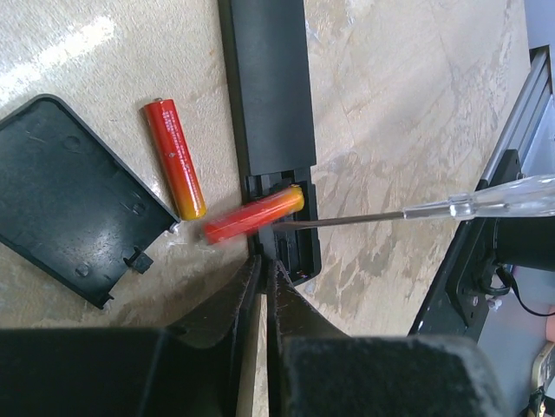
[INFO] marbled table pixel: (x=390, y=130)
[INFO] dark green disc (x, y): not visible
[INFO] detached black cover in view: 1
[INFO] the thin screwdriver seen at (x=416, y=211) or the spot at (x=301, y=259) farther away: the spot at (x=301, y=259)
